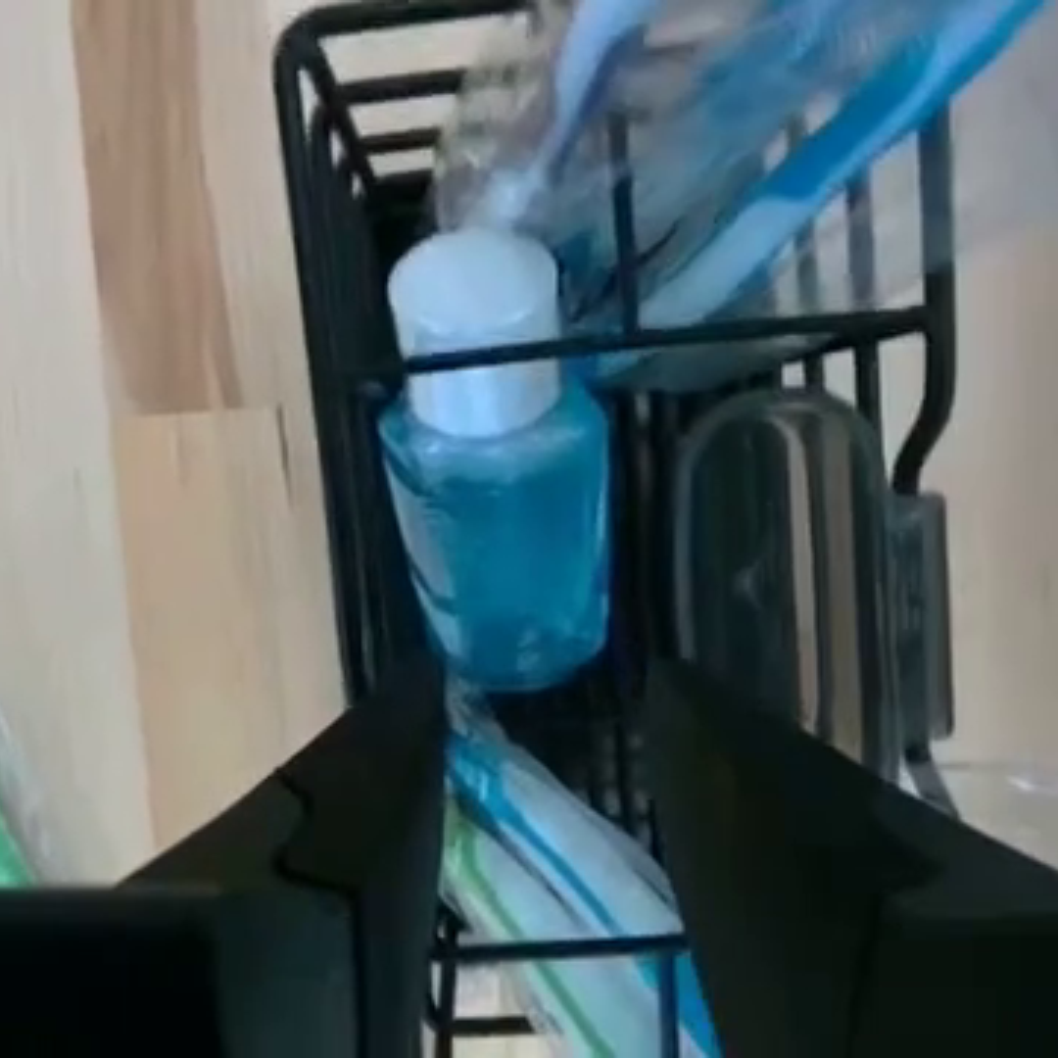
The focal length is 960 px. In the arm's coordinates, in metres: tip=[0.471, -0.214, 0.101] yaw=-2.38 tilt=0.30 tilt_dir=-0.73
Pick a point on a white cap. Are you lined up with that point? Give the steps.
White cap: at (477, 277)
Where the gripper would land: (515, 586)
Error right in the image ≈ -0.008 m
Error up in the image ≈ 0.051 m
Image right, in the arm's axes = (cos(yaw), sin(yaw)) = (cos(-2.38), sin(-2.38)) = (-0.724, -0.690)
Image up, in the arm's axes = (-sin(yaw), cos(yaw)) = (0.690, -0.724)
Move = error right × image right + error up × image up = -0.008 × (-0.724, -0.690) + 0.051 × (0.690, -0.724) = (0.041, -0.031) m
New position = tip + move = (0.471, -0.214) + (0.041, -0.031) = (0.512, -0.245) m
Distance to move = √(0.041² + (-0.031)²) = 0.051 m
Lined up (within 0.02 m)? 0.051 ≥ 0.02, so no
